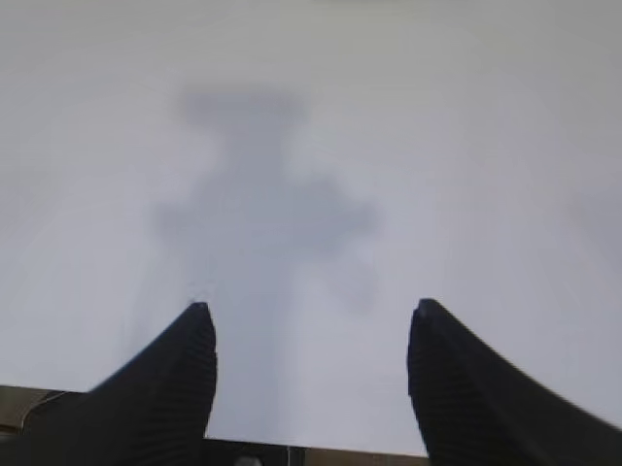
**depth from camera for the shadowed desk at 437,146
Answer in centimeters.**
around 39.2 centimeters

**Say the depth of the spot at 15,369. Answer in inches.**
around 14.4 inches

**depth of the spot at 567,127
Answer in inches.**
around 15.4 inches

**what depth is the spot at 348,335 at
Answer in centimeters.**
around 36.5 centimeters

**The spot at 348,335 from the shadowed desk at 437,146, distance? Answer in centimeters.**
around 16.9 centimeters

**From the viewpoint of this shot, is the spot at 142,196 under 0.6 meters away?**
yep

